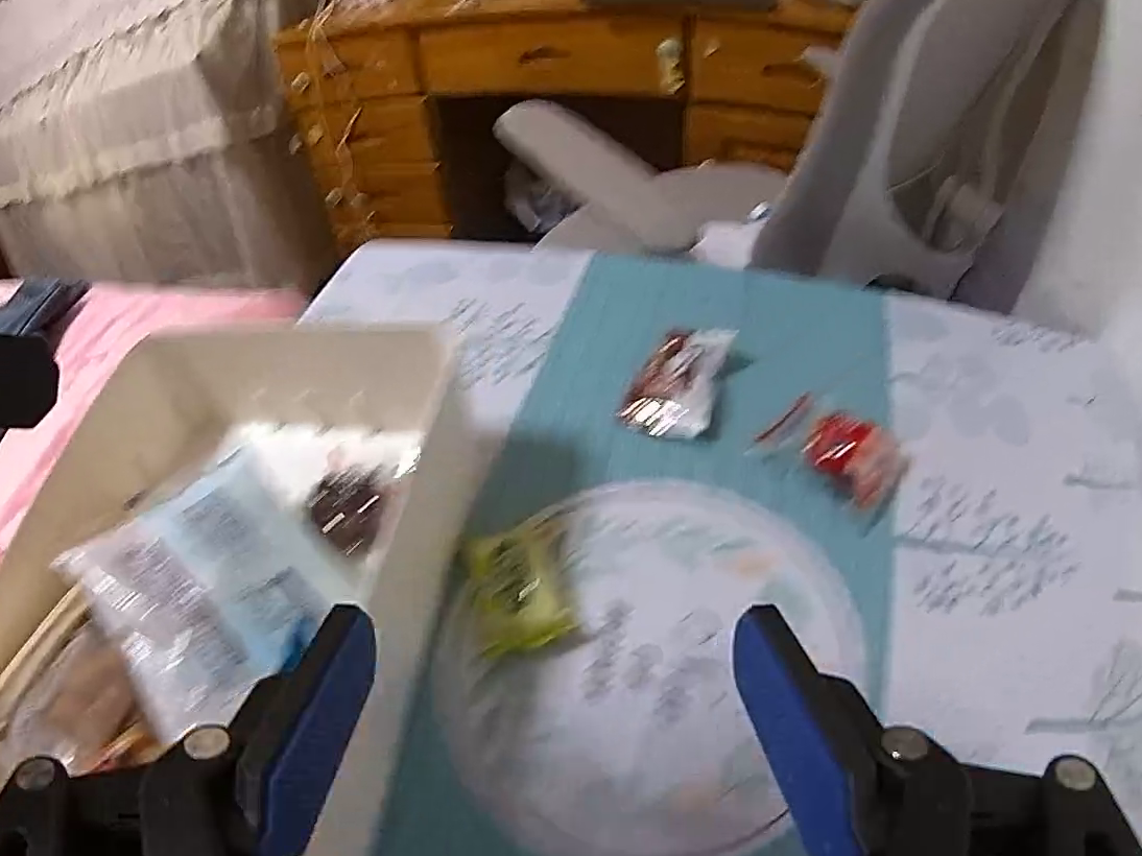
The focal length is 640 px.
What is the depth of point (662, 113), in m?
1.028
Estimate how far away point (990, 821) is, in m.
0.060
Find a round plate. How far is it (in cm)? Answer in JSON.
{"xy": [612, 751], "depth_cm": 26.3}
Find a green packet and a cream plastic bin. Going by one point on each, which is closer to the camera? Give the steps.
Green packet: pixel (519, 595), depth ~ 30.0 cm
Cream plastic bin: pixel (176, 393), depth ~ 39.1 cm
Compare the depths: 30.0 < 39.1
Closer: green packet
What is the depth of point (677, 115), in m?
1.024
